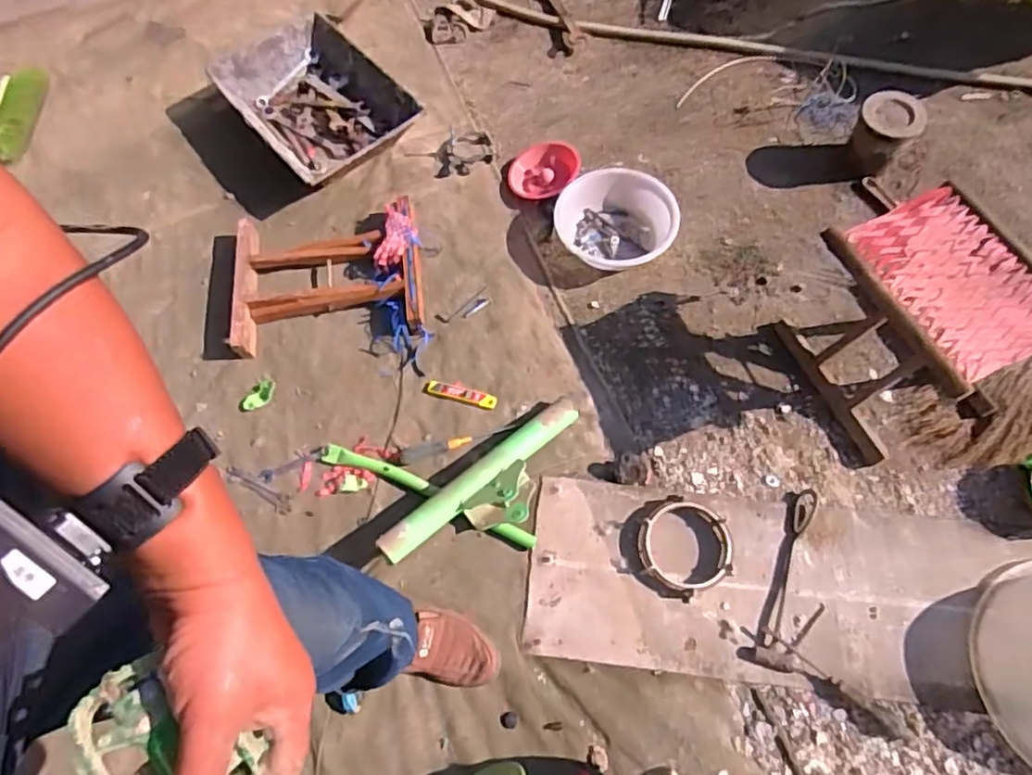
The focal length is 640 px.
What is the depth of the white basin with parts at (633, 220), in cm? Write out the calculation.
Edge pixels: (553, 219), (681, 219)
Real size ≈ 27.1 cm
Size in the image = 681 − 553 = 128 px
Distance from the camera = focal length × real size / size in the image = 640 × 27.1 / 128 = 135.5 cm
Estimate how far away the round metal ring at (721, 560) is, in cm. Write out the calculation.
Edge pixels: (683, 498), (683, 595)
Real size ≈ 16.4 cm
Size in the image = 595 − 498 = 97 px
Distance from the camera = focal length × real size / size in the image = 640 × 16.4 / 97 = 108.2 cm
